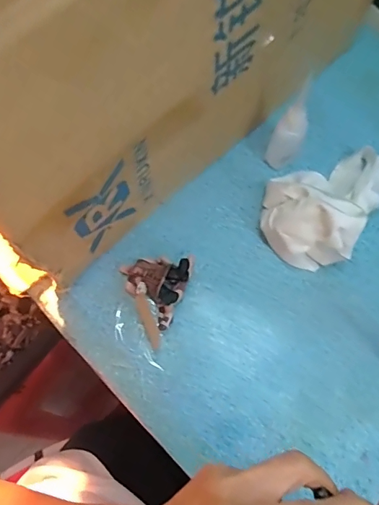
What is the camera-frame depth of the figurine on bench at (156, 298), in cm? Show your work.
Edge pixels: (155, 259), (155, 350)
True size across the view ≈ 7.3 cm
Apparent size = 350 - 259 = 91 px
Focal length ≈ 420 px
Depth = focal length · true size / apparent size = 420 · 7.3 / 91 = 33.7 cm
